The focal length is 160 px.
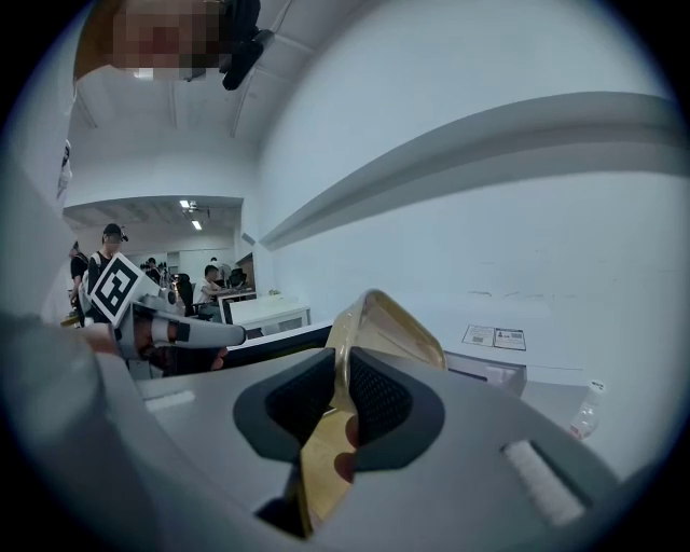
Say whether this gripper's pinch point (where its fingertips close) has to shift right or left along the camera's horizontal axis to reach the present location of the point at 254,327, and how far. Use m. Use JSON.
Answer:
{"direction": "left", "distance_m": 0.636}

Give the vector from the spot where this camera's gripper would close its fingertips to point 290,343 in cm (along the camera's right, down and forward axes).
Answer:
(-10.2, 9.2, 19.6)

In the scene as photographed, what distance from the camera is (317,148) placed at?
0.81 metres

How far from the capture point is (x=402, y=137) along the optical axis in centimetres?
42.9

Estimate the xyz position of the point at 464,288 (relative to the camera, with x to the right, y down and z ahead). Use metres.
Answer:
(0.418, 0.059, 0.494)

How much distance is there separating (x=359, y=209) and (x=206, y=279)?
295.7cm

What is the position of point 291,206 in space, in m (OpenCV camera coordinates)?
(-0.397, -0.487, 1.138)

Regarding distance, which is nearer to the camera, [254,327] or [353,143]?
[353,143]

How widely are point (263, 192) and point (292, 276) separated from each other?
1.15 m

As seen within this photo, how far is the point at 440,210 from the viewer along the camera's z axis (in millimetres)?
533

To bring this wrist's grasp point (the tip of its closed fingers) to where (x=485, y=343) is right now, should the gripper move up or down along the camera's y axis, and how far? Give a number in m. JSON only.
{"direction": "down", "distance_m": 0.053}

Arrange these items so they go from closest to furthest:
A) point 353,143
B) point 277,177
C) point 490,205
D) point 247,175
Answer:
point 490,205 → point 353,143 → point 277,177 → point 247,175

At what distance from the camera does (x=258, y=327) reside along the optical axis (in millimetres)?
1064

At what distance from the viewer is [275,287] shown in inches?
86.02

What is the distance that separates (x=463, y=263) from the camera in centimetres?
49.1

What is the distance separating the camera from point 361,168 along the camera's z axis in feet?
1.98

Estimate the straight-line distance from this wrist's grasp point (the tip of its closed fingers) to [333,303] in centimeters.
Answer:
103.1

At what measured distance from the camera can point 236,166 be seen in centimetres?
192.0

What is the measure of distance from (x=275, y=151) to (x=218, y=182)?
110.6cm

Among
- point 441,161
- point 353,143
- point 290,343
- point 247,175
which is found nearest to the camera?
point 290,343

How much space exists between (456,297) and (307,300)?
117.9 cm

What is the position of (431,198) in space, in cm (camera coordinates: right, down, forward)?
(33.4, -27.9, 55.1)

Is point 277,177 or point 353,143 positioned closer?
point 353,143

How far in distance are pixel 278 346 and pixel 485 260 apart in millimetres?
633

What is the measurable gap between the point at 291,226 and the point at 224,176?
155.3 centimetres

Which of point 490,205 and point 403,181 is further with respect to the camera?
point 403,181

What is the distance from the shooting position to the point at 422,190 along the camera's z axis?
57.5 centimetres
